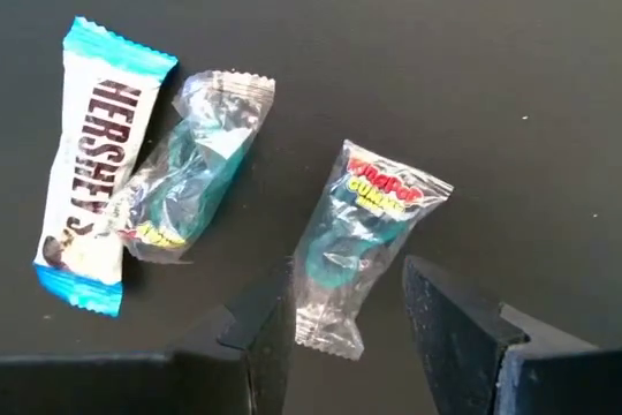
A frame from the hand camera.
On the wrist camera, does the arm need to shift up or down to be pointed dead at the blue-and-white bar at (x=96, y=213)? Answer: Direction: up.
What's the camera depth reading for the blue-and-white bar at (x=96, y=213), in millimetres? A rough figure will do. Answer: Somewhere near 122 millimeters.
Which way should I jog the tool to line it up with the blue-and-white bar at (x=96, y=213), left or right? Answer: Left, judging by the image.
